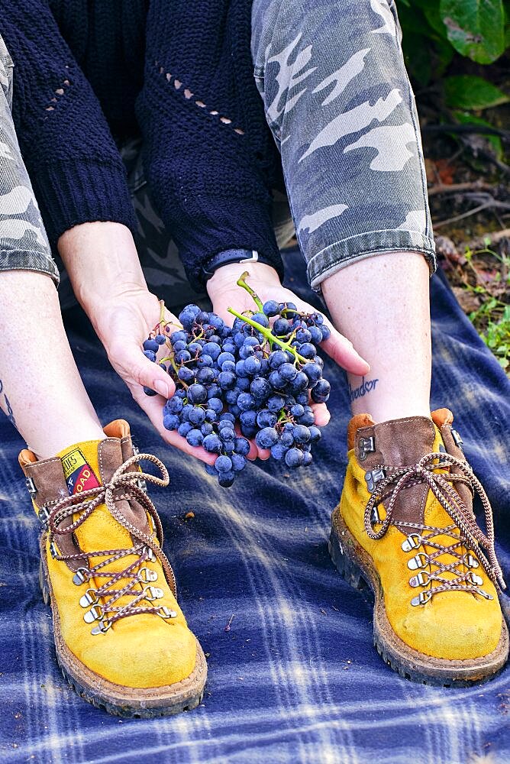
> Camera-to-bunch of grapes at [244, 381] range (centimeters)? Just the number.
103.3
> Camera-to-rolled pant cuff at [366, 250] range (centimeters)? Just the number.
111.5
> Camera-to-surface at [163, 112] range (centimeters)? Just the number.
125.9
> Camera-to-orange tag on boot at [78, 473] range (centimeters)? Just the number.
106.6
